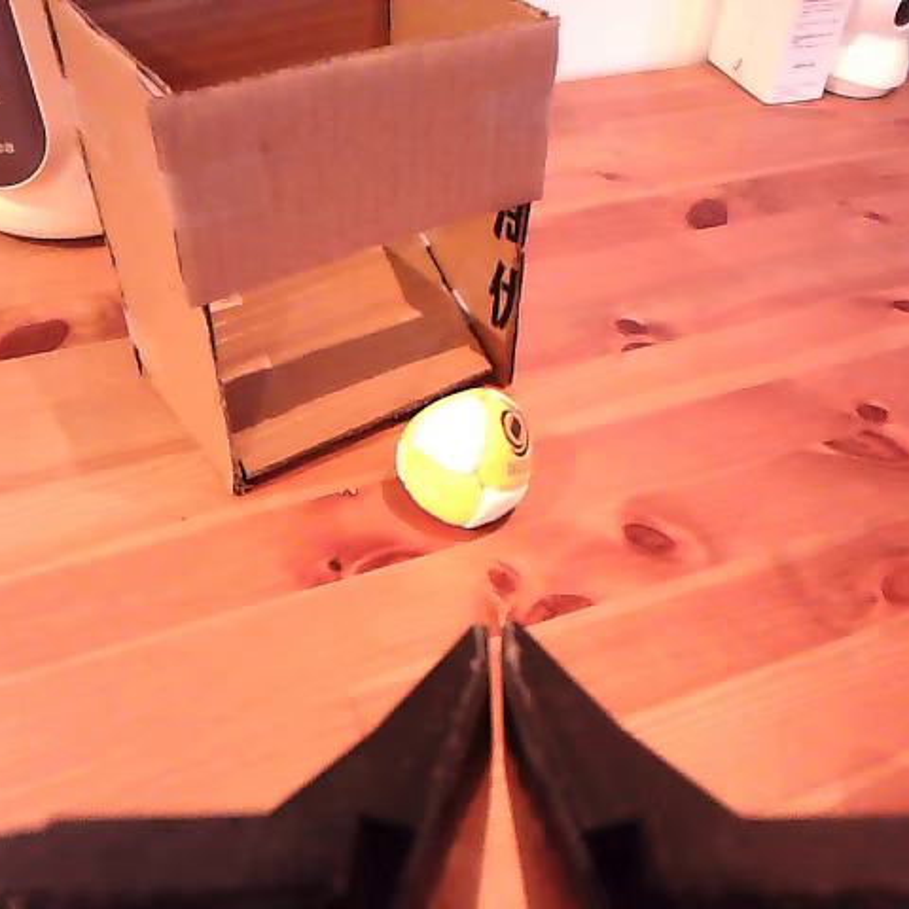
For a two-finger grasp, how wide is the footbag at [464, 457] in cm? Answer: Something like 5.5 centimeters.
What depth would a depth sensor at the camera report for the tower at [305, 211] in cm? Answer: 30.4 centimeters from the camera.
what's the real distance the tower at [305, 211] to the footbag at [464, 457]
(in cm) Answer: About 11.0 centimeters apart.
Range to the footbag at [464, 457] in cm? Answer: Depth: 34.0 centimeters.
